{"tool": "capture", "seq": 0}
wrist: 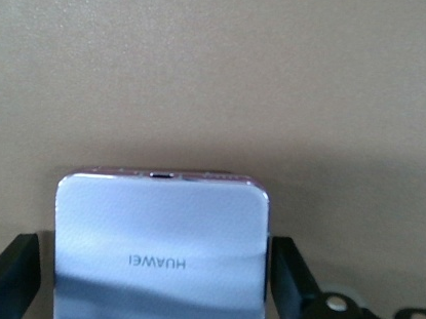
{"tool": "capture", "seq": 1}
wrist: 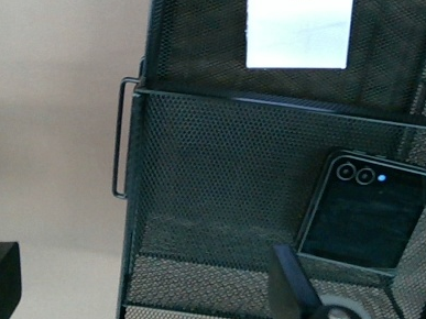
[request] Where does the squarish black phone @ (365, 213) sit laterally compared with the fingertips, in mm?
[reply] Right: 141 mm
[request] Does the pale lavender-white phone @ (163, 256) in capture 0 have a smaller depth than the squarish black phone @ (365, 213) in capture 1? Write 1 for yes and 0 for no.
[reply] 1
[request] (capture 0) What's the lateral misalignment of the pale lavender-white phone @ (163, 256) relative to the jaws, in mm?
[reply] Right: 3 mm
